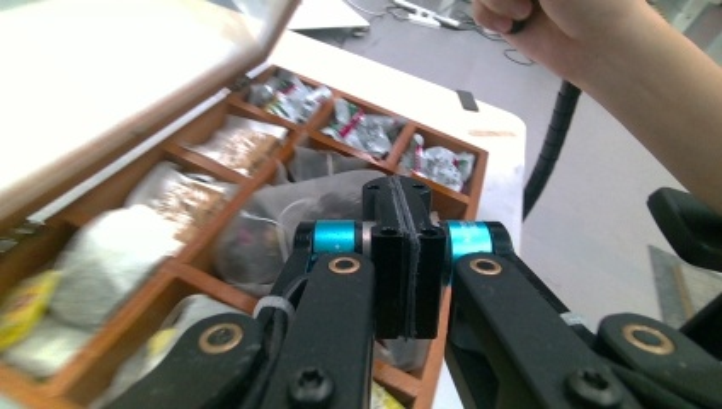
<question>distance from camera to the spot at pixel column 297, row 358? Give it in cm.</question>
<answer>5.1</answer>
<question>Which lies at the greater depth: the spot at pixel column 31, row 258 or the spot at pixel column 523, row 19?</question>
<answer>spot at pixel column 523, row 19</answer>
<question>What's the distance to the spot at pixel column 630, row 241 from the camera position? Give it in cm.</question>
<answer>145.6</answer>
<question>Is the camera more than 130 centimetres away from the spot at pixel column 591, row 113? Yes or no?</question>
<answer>yes</answer>
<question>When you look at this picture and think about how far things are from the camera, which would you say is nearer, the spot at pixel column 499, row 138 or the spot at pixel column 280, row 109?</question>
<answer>spot at pixel column 280, row 109</answer>
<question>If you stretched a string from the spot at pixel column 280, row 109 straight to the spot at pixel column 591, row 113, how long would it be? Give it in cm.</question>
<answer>243.1</answer>
